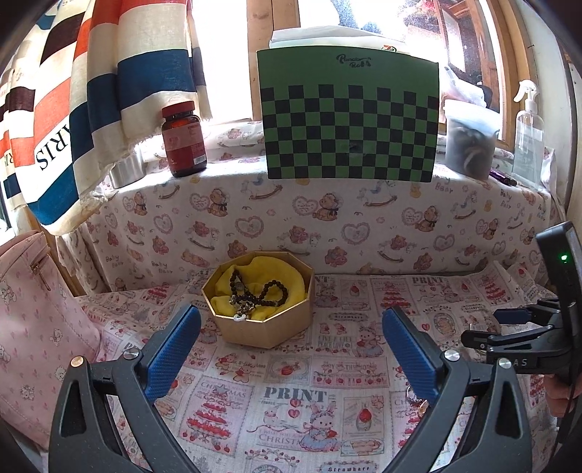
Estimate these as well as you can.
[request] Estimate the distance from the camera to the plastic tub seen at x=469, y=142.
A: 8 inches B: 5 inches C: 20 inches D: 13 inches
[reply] A
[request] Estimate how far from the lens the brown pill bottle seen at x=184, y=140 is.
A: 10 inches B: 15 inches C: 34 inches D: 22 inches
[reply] A
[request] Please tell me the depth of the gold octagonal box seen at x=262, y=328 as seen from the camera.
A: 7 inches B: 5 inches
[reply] A
